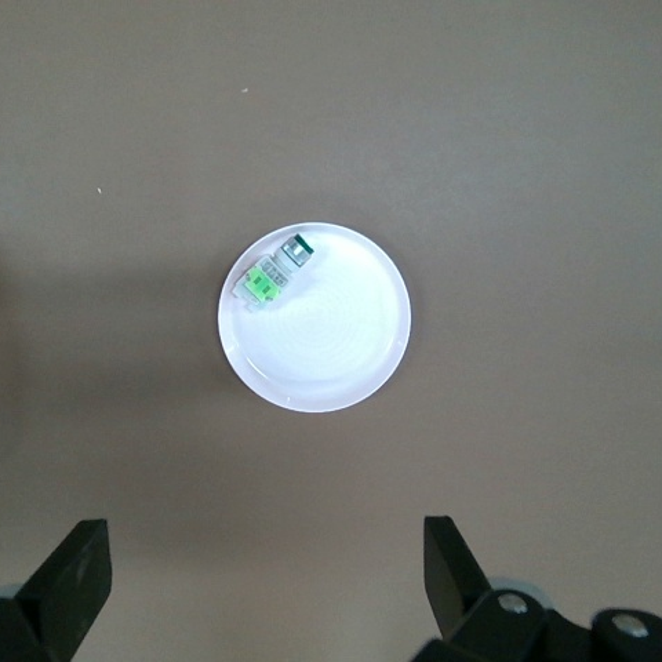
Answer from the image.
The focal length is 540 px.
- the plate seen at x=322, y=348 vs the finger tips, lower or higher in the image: higher
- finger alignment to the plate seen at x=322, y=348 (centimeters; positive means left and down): -3.4, -0.2
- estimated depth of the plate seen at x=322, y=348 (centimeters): 53.1
